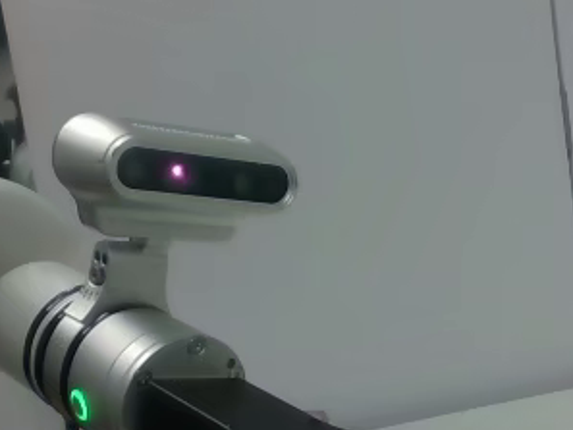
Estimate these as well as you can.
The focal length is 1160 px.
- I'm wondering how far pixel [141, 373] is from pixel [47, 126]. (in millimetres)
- The vector from pixel [47, 126] to pixel [141, 373] has a length of 390 millimetres.
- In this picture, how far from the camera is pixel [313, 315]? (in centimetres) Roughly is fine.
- The z-distance from the camera to pixel [313, 315] is 85 centimetres.
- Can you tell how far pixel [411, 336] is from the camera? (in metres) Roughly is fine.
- The distance between the lens and pixel [411, 336] is 0.86 metres.
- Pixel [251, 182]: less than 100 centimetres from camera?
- yes
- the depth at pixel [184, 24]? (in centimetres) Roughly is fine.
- The camera is separated from pixel [184, 24] by 81 centimetres.
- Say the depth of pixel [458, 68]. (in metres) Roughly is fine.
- In this image, the depth of pixel [458, 68] is roughly 0.85 metres.
